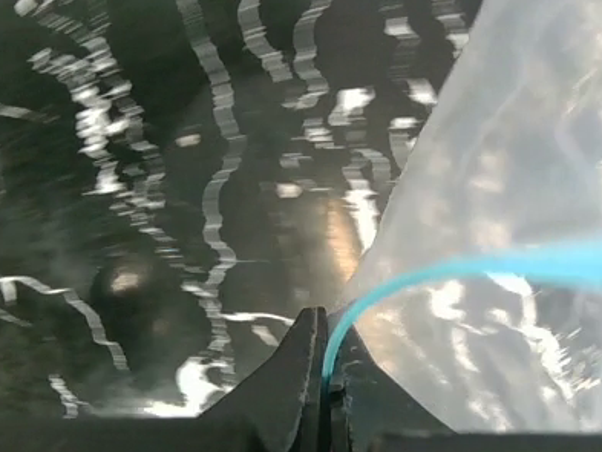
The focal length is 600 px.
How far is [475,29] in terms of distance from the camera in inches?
12.61

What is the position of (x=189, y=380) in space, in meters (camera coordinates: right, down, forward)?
(-0.046, 0.064, 0.245)

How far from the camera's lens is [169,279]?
0.802ft

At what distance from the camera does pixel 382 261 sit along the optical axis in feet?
0.964

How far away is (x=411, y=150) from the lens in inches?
11.76

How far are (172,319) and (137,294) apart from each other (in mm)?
17

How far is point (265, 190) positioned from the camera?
26.4cm

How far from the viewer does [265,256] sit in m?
0.262

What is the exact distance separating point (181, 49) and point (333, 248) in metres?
0.108

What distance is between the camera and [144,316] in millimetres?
240

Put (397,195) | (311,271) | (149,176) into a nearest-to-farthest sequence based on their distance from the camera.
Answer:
(149,176) → (311,271) → (397,195)

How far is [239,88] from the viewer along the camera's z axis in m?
0.262

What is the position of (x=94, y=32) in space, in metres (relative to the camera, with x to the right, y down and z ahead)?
(-0.080, -0.075, 0.239)

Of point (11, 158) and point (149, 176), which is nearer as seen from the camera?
point (11, 158)

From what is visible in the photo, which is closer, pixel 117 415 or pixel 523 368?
pixel 117 415

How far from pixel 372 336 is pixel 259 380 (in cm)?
19.6

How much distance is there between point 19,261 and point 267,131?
0.113 metres

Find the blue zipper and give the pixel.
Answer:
[579,262]
